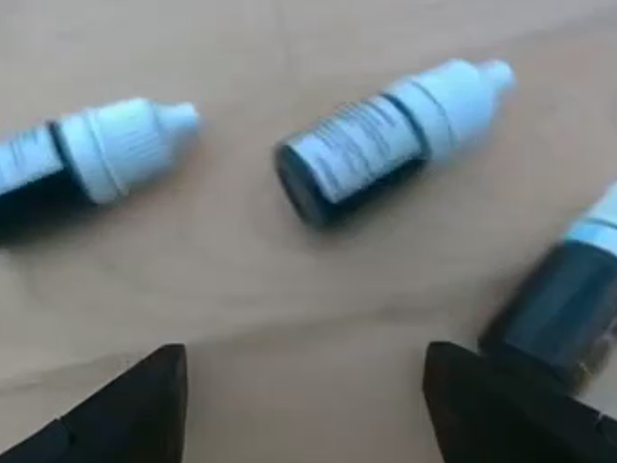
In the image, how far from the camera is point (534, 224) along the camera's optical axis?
12.6 cm

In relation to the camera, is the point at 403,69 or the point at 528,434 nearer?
the point at 528,434

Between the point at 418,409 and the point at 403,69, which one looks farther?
the point at 403,69

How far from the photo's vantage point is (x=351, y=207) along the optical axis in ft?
0.365

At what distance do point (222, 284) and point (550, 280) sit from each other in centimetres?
6.1

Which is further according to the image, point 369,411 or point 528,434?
point 369,411

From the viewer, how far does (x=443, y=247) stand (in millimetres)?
123

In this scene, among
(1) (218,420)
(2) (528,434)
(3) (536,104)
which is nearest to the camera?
(2) (528,434)

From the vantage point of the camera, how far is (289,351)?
0.116 meters

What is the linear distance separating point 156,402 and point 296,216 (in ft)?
0.176

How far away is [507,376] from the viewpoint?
0.091 m

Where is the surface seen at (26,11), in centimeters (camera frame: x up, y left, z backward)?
(5.2, 6.6, -13.4)

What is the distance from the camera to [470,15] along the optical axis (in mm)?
139

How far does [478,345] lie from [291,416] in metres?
0.038

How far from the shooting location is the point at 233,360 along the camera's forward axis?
11.5cm

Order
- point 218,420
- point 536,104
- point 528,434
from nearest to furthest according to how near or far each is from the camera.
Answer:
point 528,434 → point 218,420 → point 536,104

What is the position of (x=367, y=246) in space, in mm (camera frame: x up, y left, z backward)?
(-3, -12, -123)

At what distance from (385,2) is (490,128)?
0.038 m

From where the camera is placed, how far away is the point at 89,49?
0.432 ft

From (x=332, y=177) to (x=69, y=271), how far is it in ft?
0.188

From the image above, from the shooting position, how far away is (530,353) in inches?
4.05

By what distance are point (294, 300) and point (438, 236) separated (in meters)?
0.032

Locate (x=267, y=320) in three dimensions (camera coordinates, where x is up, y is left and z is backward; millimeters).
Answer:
(-18, 8, -117)
